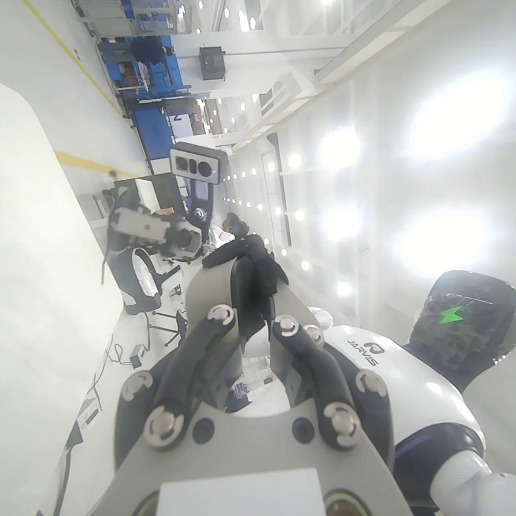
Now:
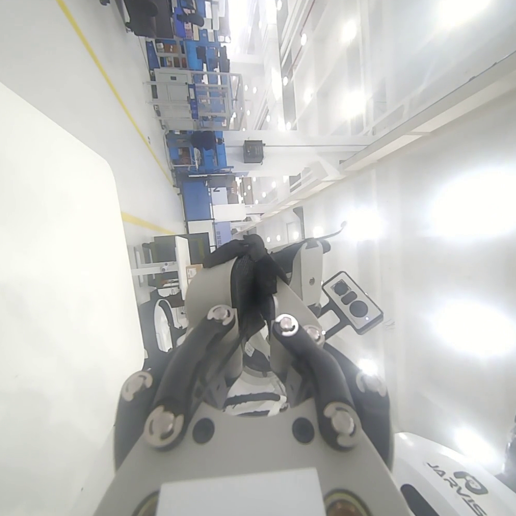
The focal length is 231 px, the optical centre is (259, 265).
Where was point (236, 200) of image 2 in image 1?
[202, 130]
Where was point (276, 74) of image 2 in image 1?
out of view
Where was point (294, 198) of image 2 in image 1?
[267, 122]
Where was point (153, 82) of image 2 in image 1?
out of view
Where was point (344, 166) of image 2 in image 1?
[320, 77]
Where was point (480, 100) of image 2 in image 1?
out of view
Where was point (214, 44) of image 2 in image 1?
out of view
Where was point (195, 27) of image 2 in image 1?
out of view
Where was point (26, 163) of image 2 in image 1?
out of view
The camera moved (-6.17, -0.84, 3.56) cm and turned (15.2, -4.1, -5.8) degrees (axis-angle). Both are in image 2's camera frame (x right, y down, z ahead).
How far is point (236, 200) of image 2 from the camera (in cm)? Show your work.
Same point in image 1: (202, 130)
Lens distortion: small
Corrected for the turn = (202, 130) rotated by (-15.2, 4.1, 5.8) degrees = (234, 200)
Parallax in x = 234 - 236 = -2 px, too small to triangulate
Estimated depth ≈ 686.6 cm
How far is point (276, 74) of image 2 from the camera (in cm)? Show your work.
Same point in image 1: out of view, so can't triangulate
Estimated depth ≈ 580.0 cm
